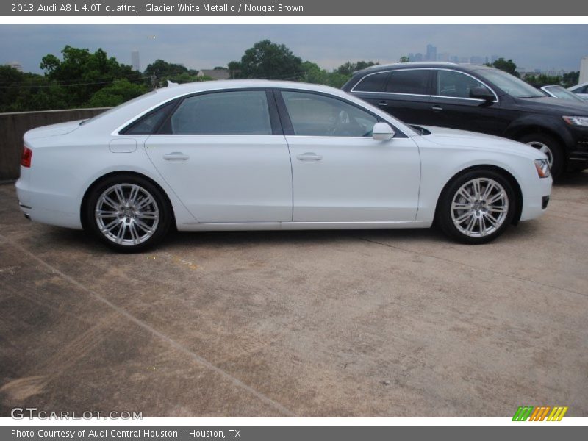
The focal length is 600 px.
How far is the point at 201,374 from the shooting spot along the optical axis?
346cm

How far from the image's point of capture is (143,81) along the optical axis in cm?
2597

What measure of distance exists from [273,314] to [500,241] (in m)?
2.83

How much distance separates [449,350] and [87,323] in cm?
242

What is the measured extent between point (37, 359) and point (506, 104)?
281 inches

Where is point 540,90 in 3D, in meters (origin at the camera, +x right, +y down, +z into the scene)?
(3.88, -2.04, 9.45)

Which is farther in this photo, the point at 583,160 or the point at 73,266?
the point at 583,160

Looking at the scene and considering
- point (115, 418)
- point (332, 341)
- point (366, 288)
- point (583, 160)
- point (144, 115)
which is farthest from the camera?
point (583, 160)

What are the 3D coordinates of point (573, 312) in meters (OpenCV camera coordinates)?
(2.01, 0.66, 4.32)

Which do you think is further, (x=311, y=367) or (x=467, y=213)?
(x=467, y=213)

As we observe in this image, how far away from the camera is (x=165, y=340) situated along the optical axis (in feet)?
12.7

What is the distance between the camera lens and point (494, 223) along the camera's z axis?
587 centimetres

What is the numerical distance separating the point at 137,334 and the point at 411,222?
9.64 feet

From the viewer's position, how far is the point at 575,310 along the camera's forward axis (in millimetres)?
4348

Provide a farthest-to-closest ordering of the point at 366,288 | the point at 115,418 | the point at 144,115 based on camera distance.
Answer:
the point at 144,115, the point at 366,288, the point at 115,418

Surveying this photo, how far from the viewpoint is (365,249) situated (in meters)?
5.69

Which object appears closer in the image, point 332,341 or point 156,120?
point 332,341

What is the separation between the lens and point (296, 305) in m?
4.42

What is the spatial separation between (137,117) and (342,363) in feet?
10.5

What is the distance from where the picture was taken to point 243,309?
4.34 meters

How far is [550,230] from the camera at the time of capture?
20.9 feet

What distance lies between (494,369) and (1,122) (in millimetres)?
8034

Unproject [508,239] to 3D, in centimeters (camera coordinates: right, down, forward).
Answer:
(216, 19, 605)
